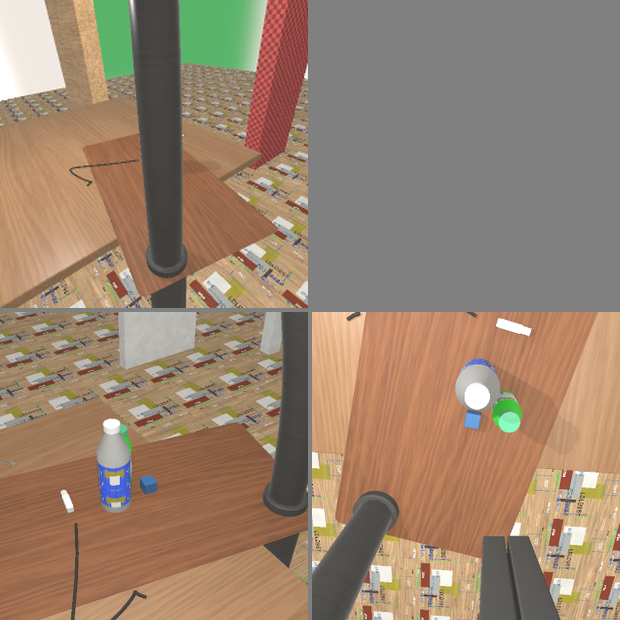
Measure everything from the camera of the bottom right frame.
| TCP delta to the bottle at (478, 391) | Left by 0 centimeters, then up by 0 centimeters, then forward by 30 centimeters. |
